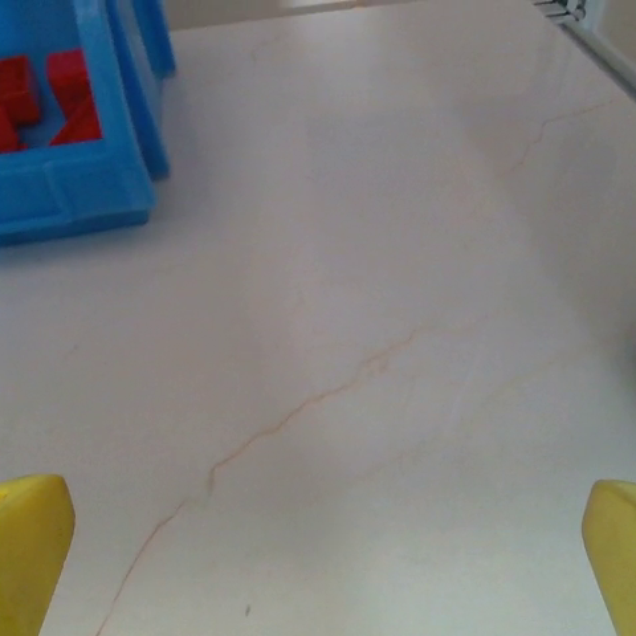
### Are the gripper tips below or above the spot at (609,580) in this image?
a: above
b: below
a

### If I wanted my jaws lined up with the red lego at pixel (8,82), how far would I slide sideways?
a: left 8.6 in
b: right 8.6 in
a

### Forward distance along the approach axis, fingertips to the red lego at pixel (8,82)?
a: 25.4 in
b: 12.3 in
b

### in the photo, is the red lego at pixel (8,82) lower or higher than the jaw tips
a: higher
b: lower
a

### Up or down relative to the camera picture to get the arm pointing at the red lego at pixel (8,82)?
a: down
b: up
b

